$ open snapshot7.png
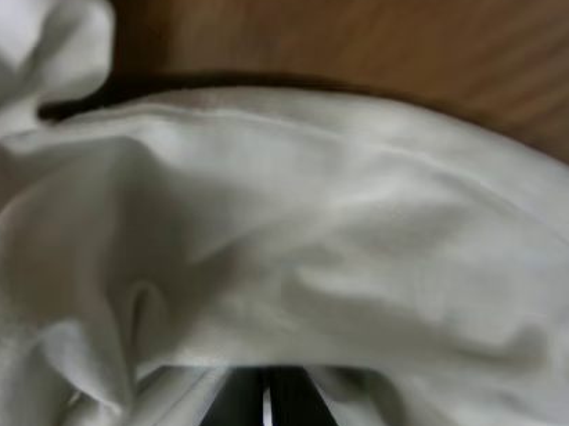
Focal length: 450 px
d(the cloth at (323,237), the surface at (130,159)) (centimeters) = 4
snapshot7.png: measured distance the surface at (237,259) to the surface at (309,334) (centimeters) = 2
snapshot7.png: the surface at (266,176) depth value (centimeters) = 8
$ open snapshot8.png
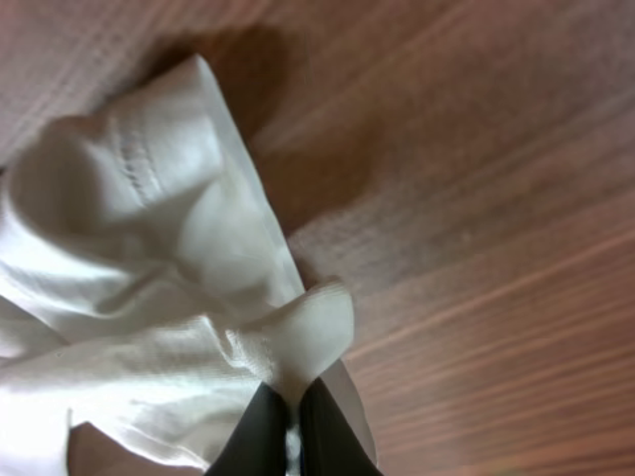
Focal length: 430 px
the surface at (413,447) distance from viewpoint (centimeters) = 23
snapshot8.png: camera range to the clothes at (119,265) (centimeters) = 13
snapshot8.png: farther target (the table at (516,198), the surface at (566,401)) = surface at (566,401)
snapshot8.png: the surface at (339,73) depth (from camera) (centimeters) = 12
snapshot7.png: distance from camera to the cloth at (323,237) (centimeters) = 9
